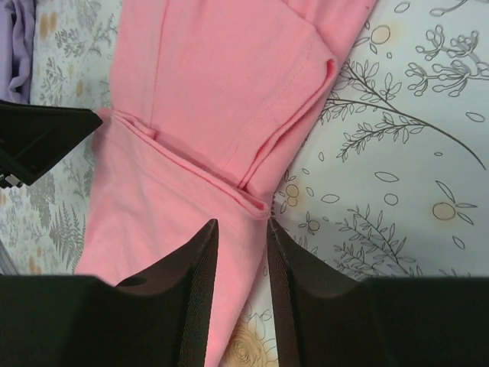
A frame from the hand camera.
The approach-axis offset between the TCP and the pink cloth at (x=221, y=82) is 11.3 cm.
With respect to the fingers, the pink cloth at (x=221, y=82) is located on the left.
